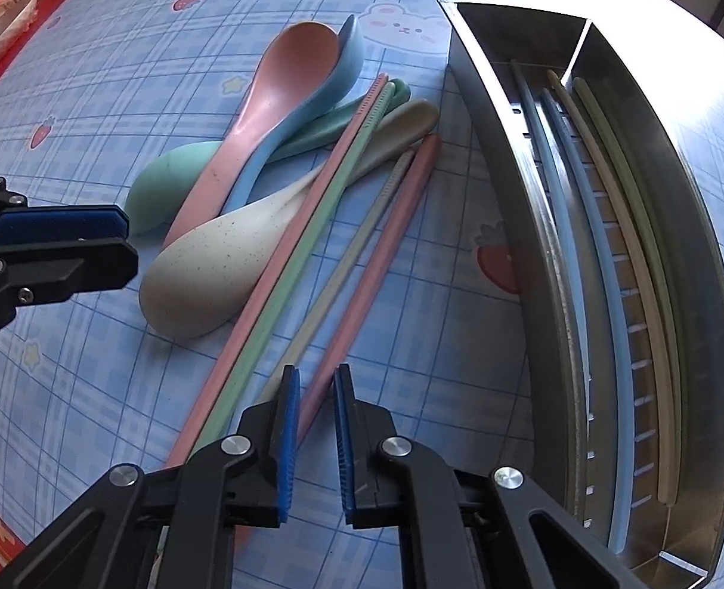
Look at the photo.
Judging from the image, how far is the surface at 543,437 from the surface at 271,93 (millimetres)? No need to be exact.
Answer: Around 177 mm.
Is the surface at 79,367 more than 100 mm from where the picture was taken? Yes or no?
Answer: Yes
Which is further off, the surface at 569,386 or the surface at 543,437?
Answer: That's the surface at 543,437.
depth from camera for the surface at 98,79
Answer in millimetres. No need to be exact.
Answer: I'd say 183 mm.
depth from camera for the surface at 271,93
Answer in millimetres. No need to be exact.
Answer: Maybe 144 mm.
